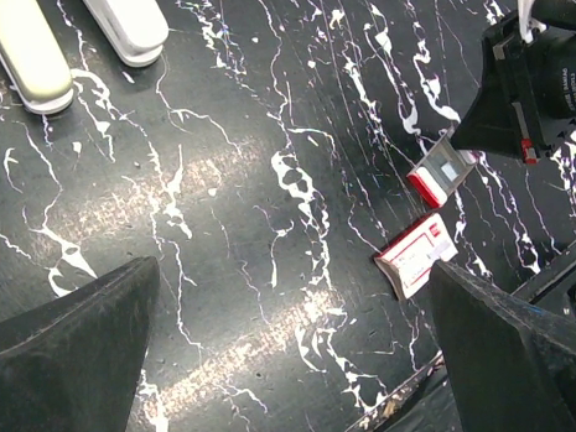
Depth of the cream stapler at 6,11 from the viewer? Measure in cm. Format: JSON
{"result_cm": 26}
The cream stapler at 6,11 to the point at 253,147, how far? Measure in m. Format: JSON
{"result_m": 0.17}
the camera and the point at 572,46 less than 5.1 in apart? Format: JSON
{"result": false}
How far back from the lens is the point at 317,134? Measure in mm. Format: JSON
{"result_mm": 380}
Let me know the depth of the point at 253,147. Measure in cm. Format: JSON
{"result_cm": 36}
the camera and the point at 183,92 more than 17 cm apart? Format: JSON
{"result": true}
